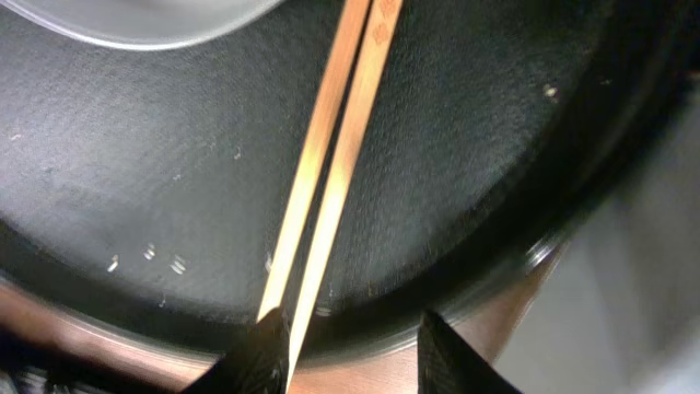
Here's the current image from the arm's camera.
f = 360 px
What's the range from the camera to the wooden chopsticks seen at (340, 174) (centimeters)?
13.4
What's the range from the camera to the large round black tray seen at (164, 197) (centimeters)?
16.9
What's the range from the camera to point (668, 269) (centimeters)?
12.7
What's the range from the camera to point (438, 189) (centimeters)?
13.5
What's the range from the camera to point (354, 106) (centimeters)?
12.1
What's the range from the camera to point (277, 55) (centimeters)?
12.5
